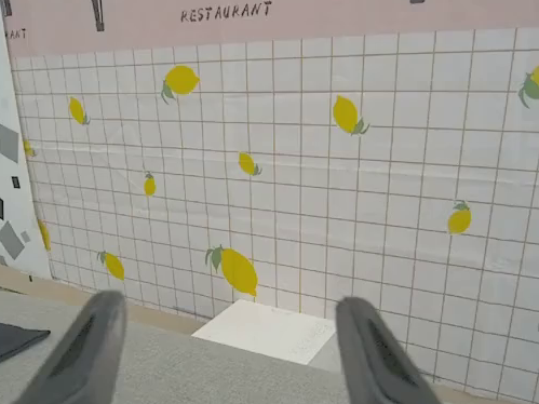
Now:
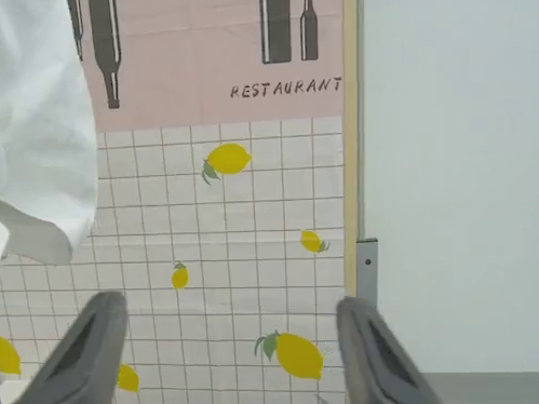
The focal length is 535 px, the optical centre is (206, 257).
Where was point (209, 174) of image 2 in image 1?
[529, 93]
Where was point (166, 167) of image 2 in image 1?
[472, 81]
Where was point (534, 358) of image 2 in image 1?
out of view
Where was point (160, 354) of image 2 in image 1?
[413, 305]
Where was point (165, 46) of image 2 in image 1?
out of view
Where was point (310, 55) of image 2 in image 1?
out of view
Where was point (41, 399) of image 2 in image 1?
on the gripper
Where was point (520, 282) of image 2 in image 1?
out of view
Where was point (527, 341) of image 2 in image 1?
out of view
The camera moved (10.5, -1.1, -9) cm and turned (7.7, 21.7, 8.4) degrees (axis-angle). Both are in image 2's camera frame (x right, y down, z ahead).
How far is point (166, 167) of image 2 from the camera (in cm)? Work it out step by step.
In image 1: (472, 81)
Lens distortion: small
With the camera's turn undone = (472, 81) rotated by (-7.7, -21.7, -8.4) degrees = (227, 152)
Disparity in x = 227 - 166 = 61 px
Pixels from centre = 227 - 206 = 21 px
Depth = (focal length * move right - pixels from centre * move ahead) / disparity = (535 * 10.5 - 21 * (-9)) / 61 = (5617.5 - (-189)) / 61 = 5806.5 / 61 = 95.2 cm
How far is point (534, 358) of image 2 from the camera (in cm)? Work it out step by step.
In image 1: out of view, so can't triangulate
Depth by eye: about 111.8 cm
